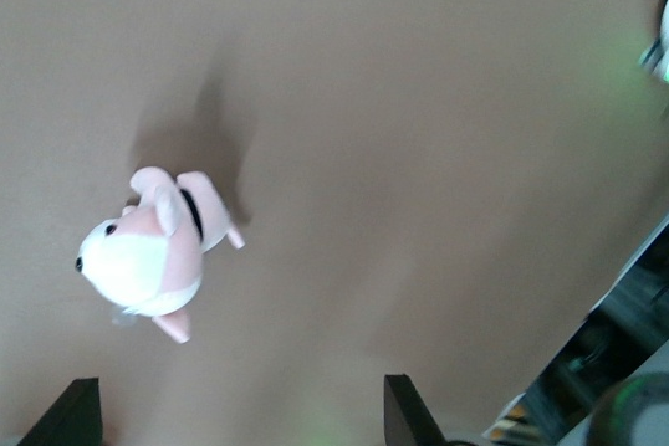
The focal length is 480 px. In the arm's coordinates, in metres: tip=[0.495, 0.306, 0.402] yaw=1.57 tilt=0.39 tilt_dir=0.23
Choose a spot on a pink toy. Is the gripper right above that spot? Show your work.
Pink toy: pixel (139, 259)
Going straight down, the gripper lands at: (222, 85)
Gap right in the image ≈ -0.082 m
Gap up in the image ≈ -0.111 m
Image right, in the arm's axes = (cos(yaw), sin(yaw)) = (cos(1.57), sin(1.57)) = (0.001, 1.000)
Image up, in the arm's axes = (-sin(yaw), cos(yaw)) = (-1.000, 0.001)
Move = gap right × image right + gap up × image up = -0.082 × (0.001, 1.000) + (-0.111) × (-1.000, 0.001) = (0.111, -0.082) m
Target = tip + move = (0.495, 0.306) + (0.111, -0.082) = (0.606, 0.224) m
Distance to move = √(0.111² + (-0.082)²) = 0.138 m
Lined up (within 0.02 m)? 0.138 ≥ 0.02, so no
